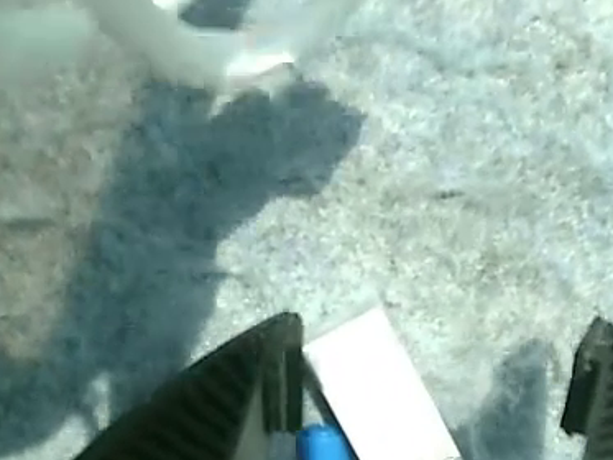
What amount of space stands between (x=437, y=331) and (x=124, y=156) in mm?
67

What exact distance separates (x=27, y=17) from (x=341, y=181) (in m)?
0.065

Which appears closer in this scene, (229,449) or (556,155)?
(229,449)

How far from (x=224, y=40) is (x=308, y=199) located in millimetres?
33

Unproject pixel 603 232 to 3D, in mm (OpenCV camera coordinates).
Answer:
(56, 1, 138)

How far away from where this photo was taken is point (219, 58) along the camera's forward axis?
0.137 meters

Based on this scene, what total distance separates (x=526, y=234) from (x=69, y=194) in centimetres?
8.6

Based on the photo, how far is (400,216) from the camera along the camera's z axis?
0.455 feet

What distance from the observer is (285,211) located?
13.9cm

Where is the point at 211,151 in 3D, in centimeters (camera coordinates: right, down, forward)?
(-1.8, -1.5, 13.9)

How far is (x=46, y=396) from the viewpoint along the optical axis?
0.144 metres

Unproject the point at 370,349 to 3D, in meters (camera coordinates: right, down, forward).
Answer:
(0.011, 0.020, 0.126)

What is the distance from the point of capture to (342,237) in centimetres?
13.9

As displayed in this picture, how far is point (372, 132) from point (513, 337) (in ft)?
0.156

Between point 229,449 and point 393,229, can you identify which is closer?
point 229,449

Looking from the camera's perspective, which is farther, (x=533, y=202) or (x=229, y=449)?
(x=533, y=202)

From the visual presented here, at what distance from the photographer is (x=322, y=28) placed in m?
0.136

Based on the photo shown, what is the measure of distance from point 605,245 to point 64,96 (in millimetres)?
105

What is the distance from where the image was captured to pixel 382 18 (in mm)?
135

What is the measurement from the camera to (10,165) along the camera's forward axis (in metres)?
0.140

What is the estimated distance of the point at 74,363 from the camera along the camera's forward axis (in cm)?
14.3
